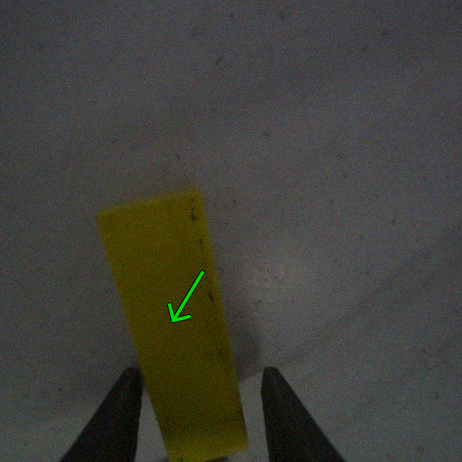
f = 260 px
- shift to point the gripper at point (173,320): left: 0.3 in / up: 1.3 in
